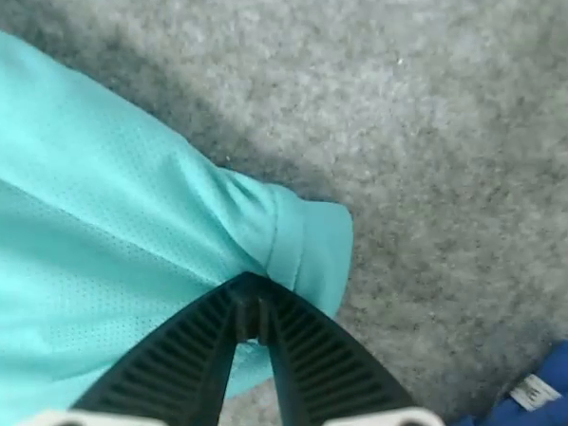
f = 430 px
Depth estimate for the label @ (535, 391), please.
a. 13.3 centimetres
b. 8.1 centimetres

a.

How much distance separates the camera from the teal shirt @ (118, 236)?
a. 11.6 centimetres
b. 6.5 centimetres

a.

the depth at the point at (549, 102)?
a. 22.3 centimetres
b. 2.9 centimetres
c. 11.3 centimetres
d. 5.8 centimetres

c.

What's the distance to the point at (557, 75) from the camera position?
a. 20.1 centimetres
b. 11.1 centimetres

b.

